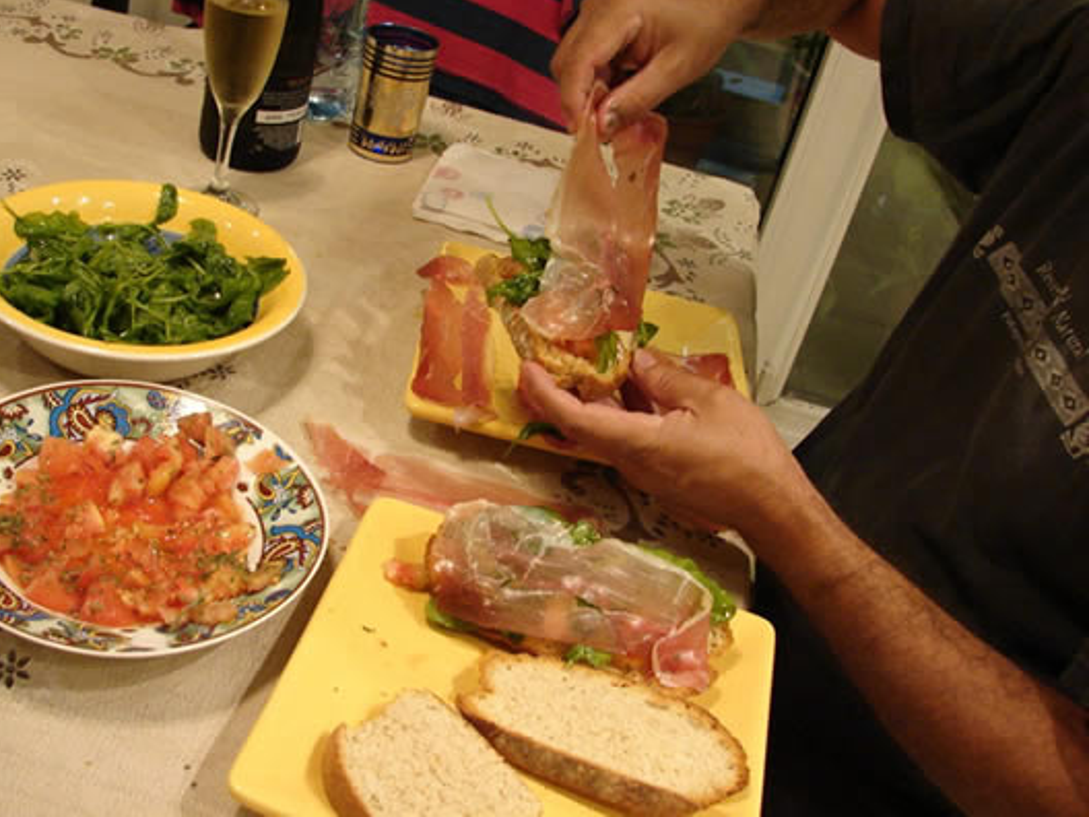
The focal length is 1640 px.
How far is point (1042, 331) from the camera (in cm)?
99.3
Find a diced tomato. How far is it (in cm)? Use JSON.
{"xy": [128, 529], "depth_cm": 86.0}
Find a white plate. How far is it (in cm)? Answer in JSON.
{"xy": [71, 417], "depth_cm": 91.7}
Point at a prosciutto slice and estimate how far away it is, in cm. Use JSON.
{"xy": [570, 591], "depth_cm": 88.6}
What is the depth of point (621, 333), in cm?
104.2
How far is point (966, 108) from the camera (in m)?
1.177
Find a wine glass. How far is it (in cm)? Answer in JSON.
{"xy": [242, 36], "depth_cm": 113.7}
